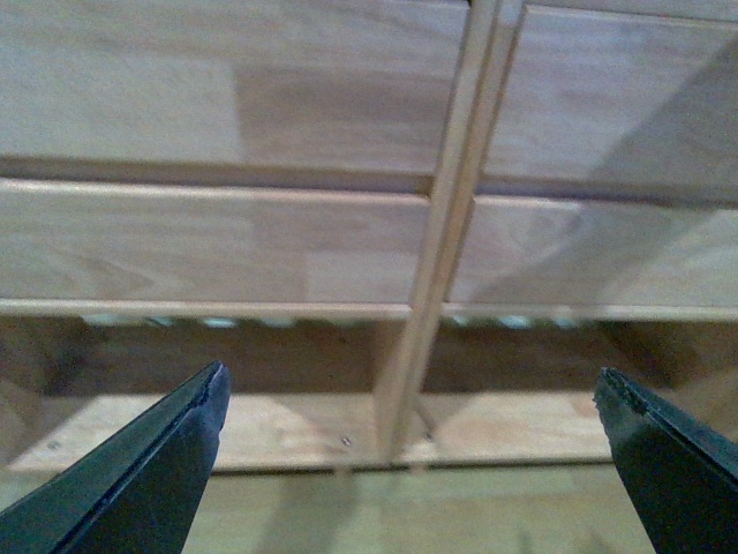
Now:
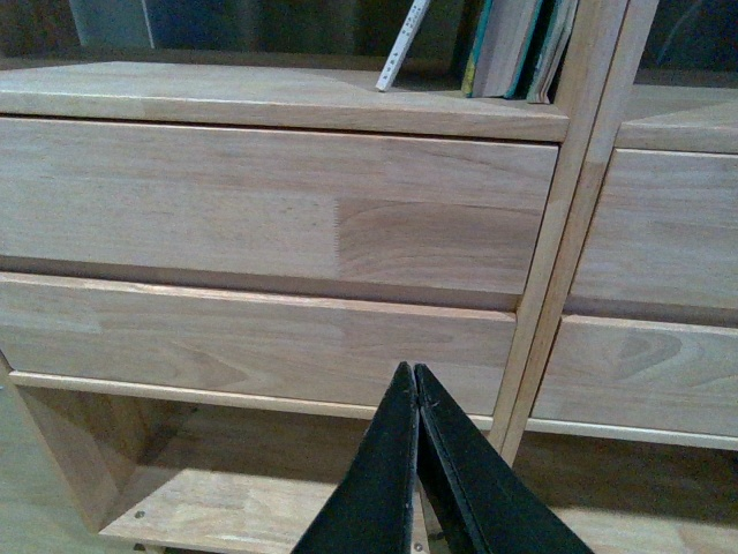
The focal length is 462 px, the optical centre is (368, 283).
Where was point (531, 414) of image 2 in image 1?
[445, 299]
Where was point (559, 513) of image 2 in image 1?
[473, 396]
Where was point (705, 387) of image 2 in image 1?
[599, 261]
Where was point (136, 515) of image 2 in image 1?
[50, 446]
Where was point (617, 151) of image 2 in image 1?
[527, 10]
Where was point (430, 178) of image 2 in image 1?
[335, 40]
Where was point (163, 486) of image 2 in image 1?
[77, 415]
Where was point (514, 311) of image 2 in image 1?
[427, 192]
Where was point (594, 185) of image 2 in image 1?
[504, 49]
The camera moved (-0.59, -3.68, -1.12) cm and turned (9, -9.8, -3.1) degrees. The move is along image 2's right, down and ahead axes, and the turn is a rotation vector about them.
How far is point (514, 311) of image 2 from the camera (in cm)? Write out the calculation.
In image 1: (427, 192)
Lens distortion: small
Corrected for the turn = (427, 192) rotated by (-9, 9.8, 3.1) degrees = (511, 269)
Shift in y = 269 - 311 = -42 px
Pixels from centre = 269 - 283 = -14 px
Depth = (focal length * move down - pixels from centre * move ahead) / shift = (462 * (-3.68) - (-14) * (-1.12)) / (-42) = (-1700.16 - 15.68) / (-42) = -1715.84 / (-42) = 40.9 cm
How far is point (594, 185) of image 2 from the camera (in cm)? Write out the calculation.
In image 1: (504, 49)
Lens distortion: small
Corrected for the turn = (504, 49) rotated by (-9, 9.8, 3.1) degrees = (594, 131)
Shift in y = 131 - 185 = -54 px
Pixels from centre = 131 - 283 = -152 px
Depth = (focal length * move down - pixels from centre * move ahead) / shift = (462 * (-3.68) - (-152) * (-1.12)) / (-54) = (-1700.16 - 170.24) / (-54) = -1870.4 / (-54) = 34.6 cm
